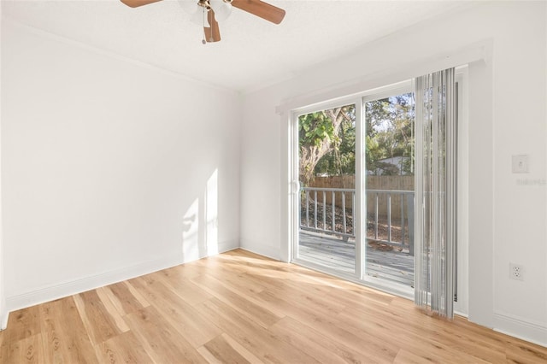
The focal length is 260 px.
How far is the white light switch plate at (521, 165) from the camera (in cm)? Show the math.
Endpoints: (520, 154), (520, 173)
True size: about 13.2 cm
Size in pixels = 173 - 154 = 19 px
Depth = focal length * true size / size in pixels = 260 * 13.2 / 19 = 180.6 cm
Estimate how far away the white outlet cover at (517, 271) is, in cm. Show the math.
Endpoints: (516, 263), (516, 279)
True size: about 11.3 cm
Size in pixels = 279 - 263 = 16 px
Depth = focal length * true size / size in pixels = 260 * 11.3 / 16 = 183.6 cm
